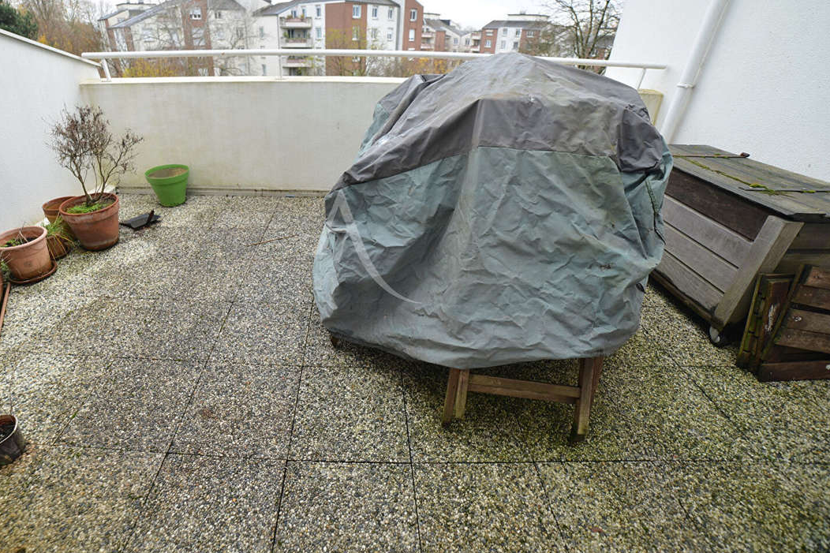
In camera coordinates, the metal railing at (355, 54) has a depth of 284 centimetres.
The depth of the grey tarpaulin cover is 143 centimetres.
The spot at (500, 170) appears at a camera distance of 142 centimetres.
The grey tarpaulin cover at (495, 218) and the metal railing at (355, 54) sit about 189 centimetres from each other.
